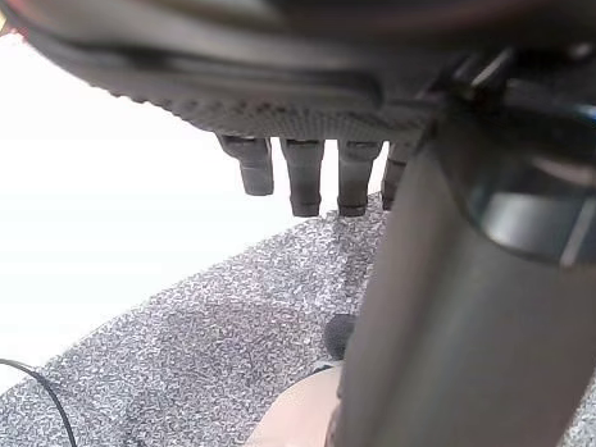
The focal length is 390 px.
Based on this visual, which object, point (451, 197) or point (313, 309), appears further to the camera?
point (313, 309)

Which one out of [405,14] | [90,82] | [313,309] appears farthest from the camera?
[313,309]

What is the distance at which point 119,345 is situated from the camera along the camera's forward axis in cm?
52.9

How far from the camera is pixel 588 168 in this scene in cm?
9.1

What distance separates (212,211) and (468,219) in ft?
1.52

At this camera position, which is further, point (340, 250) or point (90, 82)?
point (340, 250)

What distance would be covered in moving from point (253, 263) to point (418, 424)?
0.41 meters

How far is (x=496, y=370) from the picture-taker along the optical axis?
10.4 centimetres

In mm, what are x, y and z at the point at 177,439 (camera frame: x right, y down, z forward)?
(-155, 281, 505)

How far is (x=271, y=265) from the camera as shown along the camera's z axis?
0.52 metres

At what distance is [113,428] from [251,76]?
0.58 m

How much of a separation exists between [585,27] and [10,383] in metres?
0.69

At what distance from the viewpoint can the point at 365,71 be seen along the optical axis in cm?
7.0

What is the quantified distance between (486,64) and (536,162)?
0.03 m

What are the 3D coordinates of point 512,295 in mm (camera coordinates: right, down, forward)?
(56, 19, 97)

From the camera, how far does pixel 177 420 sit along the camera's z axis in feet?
1.67

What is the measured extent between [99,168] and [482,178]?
568mm

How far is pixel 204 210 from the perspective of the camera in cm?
53.5

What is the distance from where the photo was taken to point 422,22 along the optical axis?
0.212 feet

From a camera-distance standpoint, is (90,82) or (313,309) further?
(313,309)

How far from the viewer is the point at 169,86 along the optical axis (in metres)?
0.08

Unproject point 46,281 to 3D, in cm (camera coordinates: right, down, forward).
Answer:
(-34.2, 8.0, 55.1)

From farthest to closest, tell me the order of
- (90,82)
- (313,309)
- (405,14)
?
1. (313,309)
2. (90,82)
3. (405,14)
